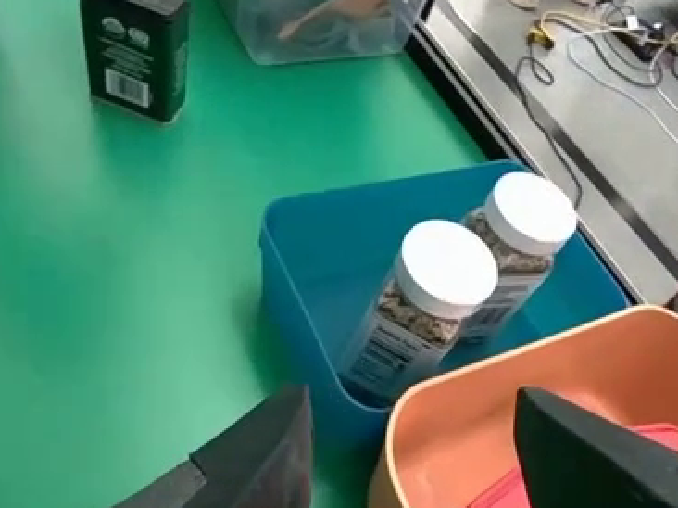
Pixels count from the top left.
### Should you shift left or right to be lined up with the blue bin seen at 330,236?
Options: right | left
left

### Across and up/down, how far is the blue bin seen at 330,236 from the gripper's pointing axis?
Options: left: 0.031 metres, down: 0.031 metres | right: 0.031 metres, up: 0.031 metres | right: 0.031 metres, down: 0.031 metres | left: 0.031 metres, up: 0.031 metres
left: 0.031 metres, down: 0.031 metres

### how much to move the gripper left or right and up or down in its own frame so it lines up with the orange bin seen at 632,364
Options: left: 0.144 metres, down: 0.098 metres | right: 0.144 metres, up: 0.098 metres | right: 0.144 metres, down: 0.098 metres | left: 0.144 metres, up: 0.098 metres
right: 0.144 metres, down: 0.098 metres

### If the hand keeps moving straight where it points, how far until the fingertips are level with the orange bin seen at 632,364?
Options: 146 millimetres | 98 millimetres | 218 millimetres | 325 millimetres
218 millimetres

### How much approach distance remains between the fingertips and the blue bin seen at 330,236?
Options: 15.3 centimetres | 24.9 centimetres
24.9 centimetres

